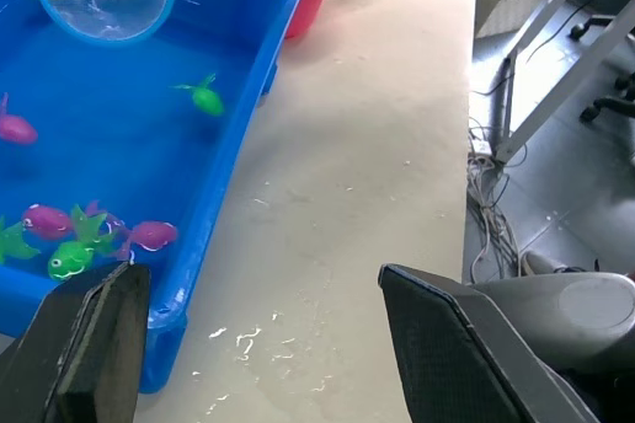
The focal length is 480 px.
To be horizontally centred in the wrist-camera photo, does the green fish at (6,244) need to move right or left?
a: left b: right
Answer: b
Is the width of the pink fish at (46,221) shorter than 3 centimetres?
a: No b: Yes
Answer: b
Picture the camera frozen in place: which way must the pink fish at (46,221) move to reach the horizontal centre of the image?
a: right b: left
Answer: a
